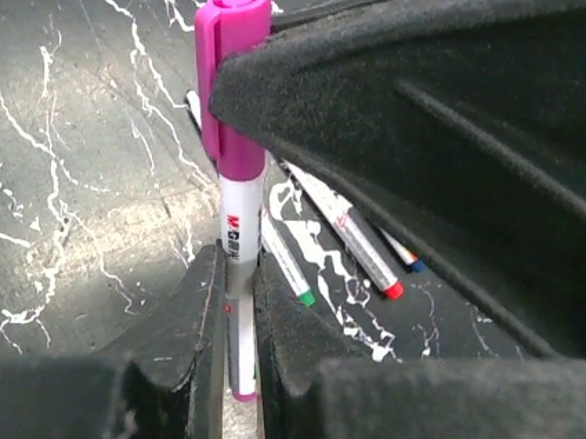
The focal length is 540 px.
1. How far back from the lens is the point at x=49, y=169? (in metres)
0.254
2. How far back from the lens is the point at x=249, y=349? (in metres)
0.163
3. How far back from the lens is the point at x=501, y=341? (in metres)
0.334
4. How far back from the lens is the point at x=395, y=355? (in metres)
0.305
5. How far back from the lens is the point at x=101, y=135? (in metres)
0.267
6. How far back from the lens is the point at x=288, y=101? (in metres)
0.093
